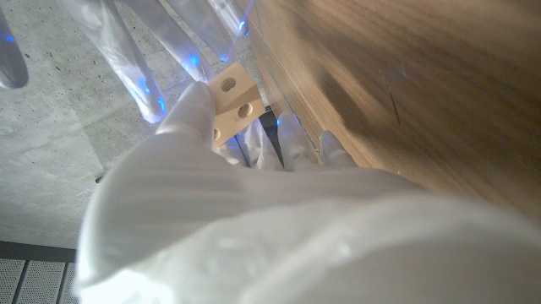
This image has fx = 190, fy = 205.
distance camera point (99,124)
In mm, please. 688 mm
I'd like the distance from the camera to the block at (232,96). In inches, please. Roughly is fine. 5 in
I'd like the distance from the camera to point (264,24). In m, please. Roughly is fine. 0.39 m
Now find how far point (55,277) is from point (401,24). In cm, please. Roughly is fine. 178 cm
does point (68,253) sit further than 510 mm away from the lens yes
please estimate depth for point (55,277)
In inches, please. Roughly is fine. 43 in
